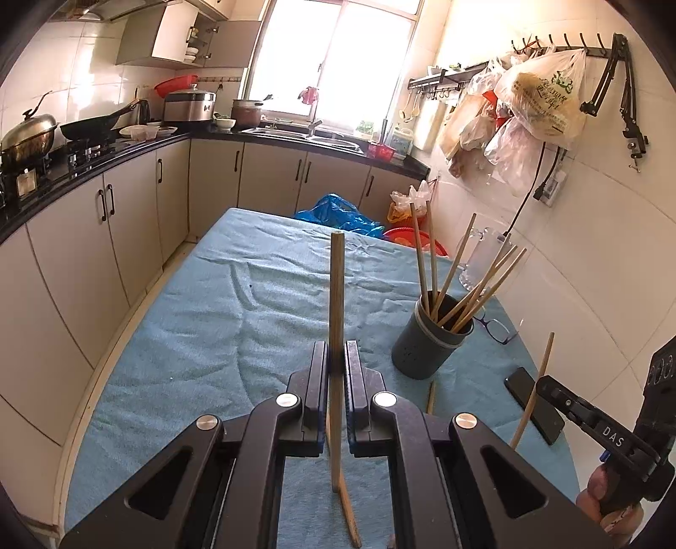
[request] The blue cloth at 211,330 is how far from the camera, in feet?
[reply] 1.0
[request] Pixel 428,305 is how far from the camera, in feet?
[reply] 1.0
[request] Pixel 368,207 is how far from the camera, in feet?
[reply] 5.0
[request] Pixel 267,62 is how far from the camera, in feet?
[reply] 4.6
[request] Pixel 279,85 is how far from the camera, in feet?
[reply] 5.0
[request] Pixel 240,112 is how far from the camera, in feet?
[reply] 4.6
